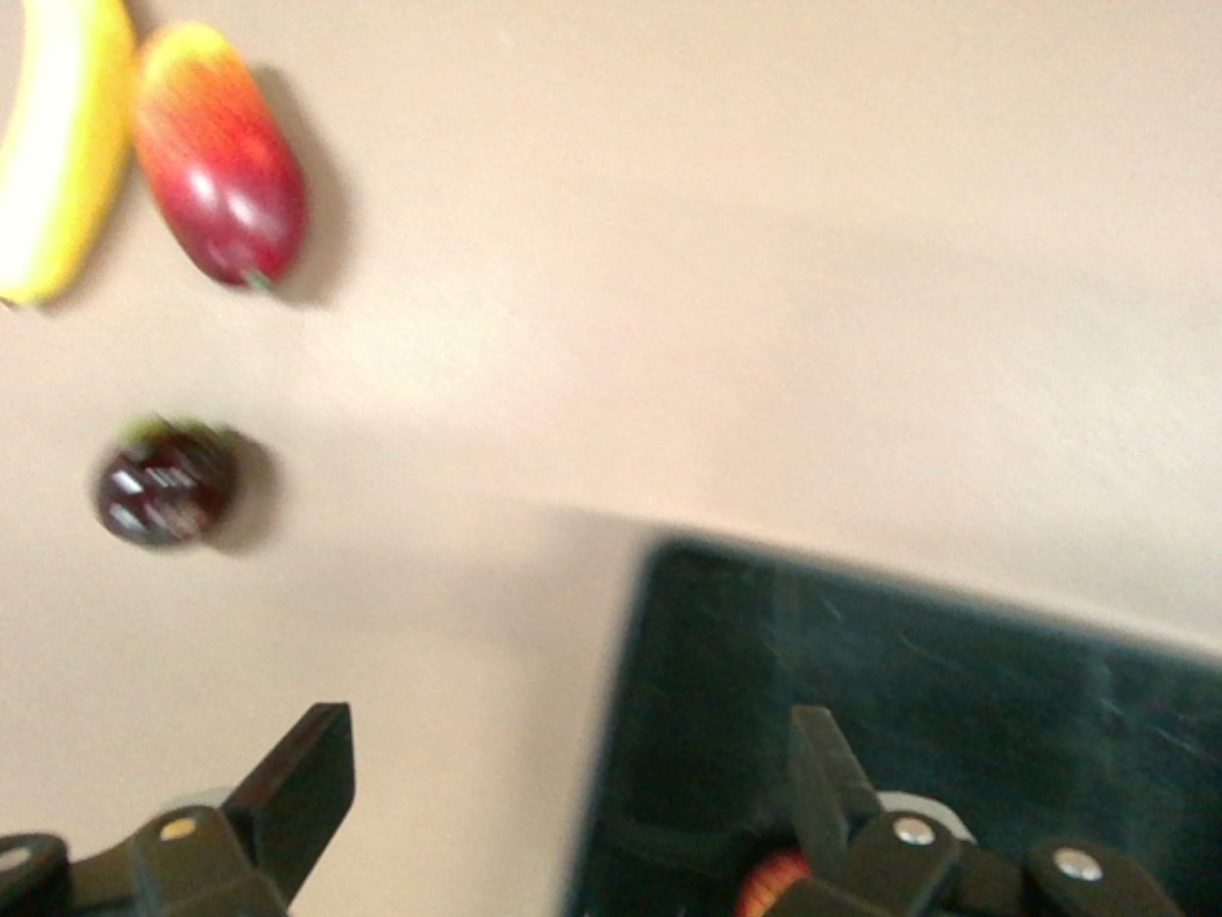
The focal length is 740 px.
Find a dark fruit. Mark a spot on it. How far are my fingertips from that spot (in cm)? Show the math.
Where the fingertips would meet: pixel (570, 746), depth ≈ 16.4 cm
Dark fruit: pixel (163, 484), depth ≈ 33.3 cm
Forward = object depth - fingertip depth = 33.3 - 16.4 = 16.9 cm
Right of the fingertips ≈ -19.5 cm
Down from the fingertips ≈ -5.4 cm
Straight-line distance = sqrt(forward^2 + right^2 + down^2) = sqrt(16.9^2 + (-19.5)^2 + (-5.4)^2) = 26.4 cm
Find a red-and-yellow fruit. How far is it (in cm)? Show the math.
Pixel: (220, 155)
Opposite edges: (151, 39), (278, 278)
Size in the image = sqrt((278 - 151)^2 + (278 - 39)^2) = 271 px
True size ≈ 12.1 cm
Depth = focal length * true size / size in the image = 740 * 12.1 / 271 = 33.0 cm
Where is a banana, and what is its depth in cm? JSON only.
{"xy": [58, 144], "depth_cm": 36.1}
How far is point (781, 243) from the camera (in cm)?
33.3
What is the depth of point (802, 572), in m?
0.34
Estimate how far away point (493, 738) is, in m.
0.36
